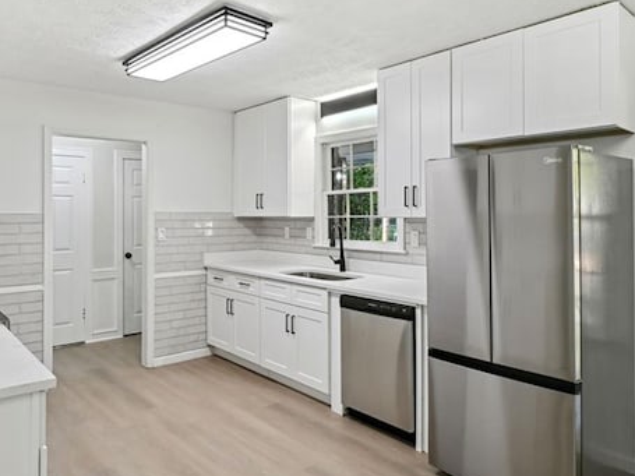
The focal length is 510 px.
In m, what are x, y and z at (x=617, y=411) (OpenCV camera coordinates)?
(1.49, 0.86, 2.55)

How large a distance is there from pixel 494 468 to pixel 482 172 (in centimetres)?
143

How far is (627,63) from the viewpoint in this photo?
8.59ft

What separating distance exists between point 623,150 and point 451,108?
3.20 ft

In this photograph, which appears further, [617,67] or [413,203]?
[413,203]

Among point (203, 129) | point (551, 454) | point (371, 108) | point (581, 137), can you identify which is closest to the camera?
point (551, 454)

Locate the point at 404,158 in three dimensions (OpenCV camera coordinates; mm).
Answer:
(592, -545, 3500)

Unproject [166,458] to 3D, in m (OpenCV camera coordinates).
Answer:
(-0.87, 1.28, 2.96)

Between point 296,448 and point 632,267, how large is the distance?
7.04ft

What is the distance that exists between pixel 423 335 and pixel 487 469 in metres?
0.79

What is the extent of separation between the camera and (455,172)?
8.63 ft

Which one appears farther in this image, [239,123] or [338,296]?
[239,123]

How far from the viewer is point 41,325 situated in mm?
4035

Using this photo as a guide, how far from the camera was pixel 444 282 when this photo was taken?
2680 millimetres

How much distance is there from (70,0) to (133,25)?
38 cm

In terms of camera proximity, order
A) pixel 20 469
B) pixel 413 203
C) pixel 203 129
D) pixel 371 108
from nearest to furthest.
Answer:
pixel 20 469 → pixel 413 203 → pixel 371 108 → pixel 203 129

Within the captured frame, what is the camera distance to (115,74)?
3794mm

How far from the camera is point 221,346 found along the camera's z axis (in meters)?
4.82

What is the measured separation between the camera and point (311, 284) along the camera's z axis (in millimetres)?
3756

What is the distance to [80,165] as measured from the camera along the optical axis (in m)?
5.56

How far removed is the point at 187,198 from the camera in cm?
492

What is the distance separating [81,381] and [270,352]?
1636mm
